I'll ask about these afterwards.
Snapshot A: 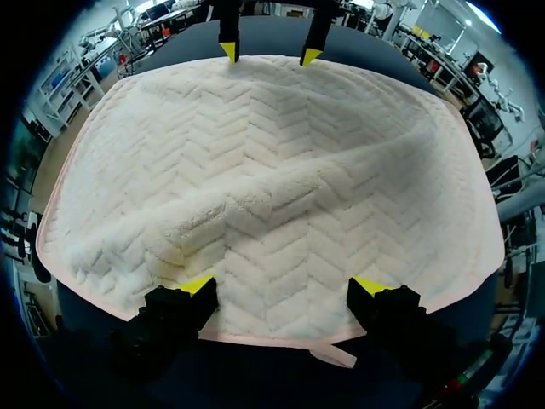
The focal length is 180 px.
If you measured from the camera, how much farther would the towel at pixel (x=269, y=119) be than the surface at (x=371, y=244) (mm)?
Approx. 21 mm.

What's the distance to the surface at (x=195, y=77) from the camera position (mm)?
Approx. 149 mm.

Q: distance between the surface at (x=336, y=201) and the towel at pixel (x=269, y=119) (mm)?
Approx. 84 mm.

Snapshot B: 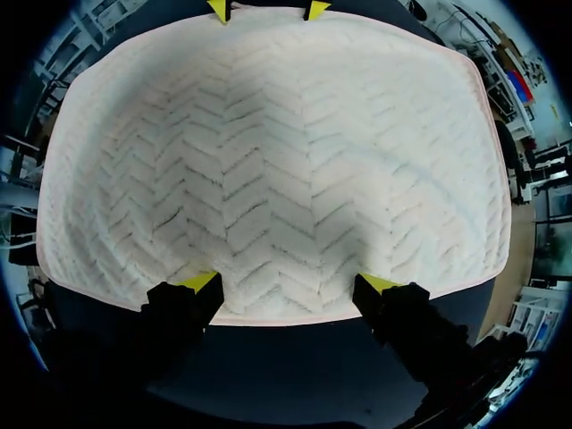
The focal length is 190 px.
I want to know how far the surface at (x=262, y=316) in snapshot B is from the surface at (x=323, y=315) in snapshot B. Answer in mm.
Approx. 38 mm.

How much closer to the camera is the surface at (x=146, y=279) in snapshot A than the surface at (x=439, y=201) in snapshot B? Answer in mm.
26 mm.

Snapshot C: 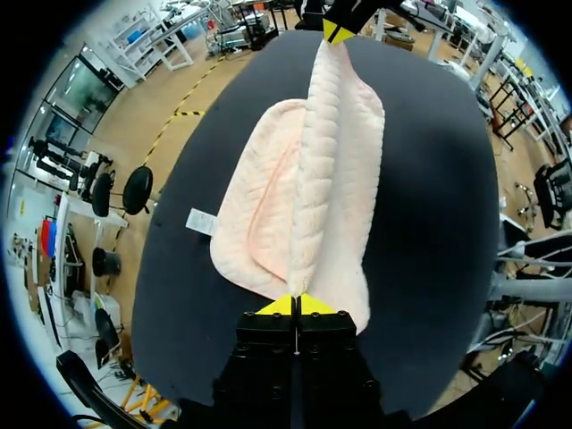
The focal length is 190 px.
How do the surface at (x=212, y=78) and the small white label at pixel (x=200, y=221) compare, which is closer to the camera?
The small white label at pixel (x=200, y=221).

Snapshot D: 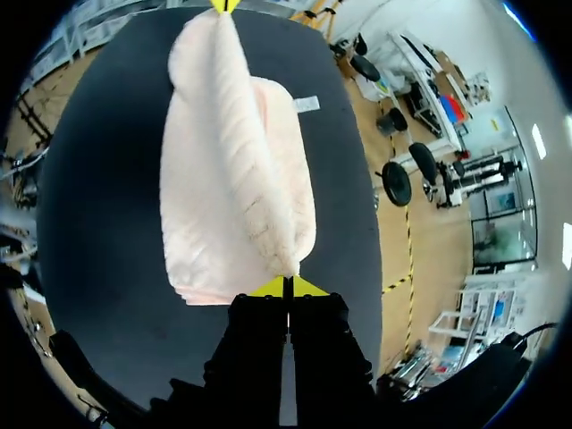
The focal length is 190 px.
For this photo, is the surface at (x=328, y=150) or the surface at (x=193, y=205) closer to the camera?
The surface at (x=193, y=205).

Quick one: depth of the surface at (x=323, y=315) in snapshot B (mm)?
Approx. 106 mm.

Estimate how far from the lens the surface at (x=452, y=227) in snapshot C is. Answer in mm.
Approx. 230 mm.

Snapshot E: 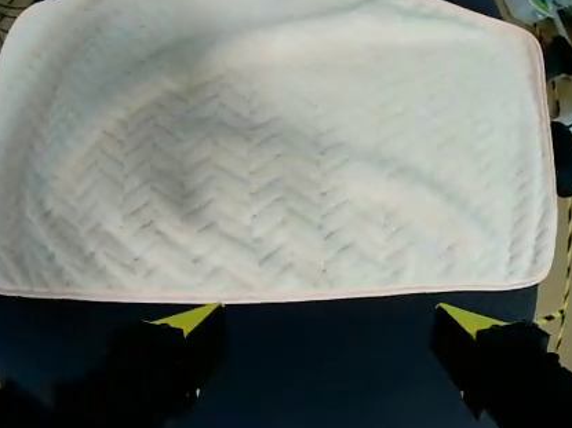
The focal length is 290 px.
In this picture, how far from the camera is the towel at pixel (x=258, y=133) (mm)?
Approx. 219 mm.

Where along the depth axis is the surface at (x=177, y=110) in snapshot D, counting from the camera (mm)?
Approx. 190 mm.

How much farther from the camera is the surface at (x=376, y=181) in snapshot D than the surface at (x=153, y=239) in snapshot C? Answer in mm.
1105 mm.

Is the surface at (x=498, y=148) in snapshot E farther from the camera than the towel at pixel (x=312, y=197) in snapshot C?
Yes.

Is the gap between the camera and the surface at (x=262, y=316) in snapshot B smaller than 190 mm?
Yes.

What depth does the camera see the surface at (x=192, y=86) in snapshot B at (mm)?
Approx. 115 mm.

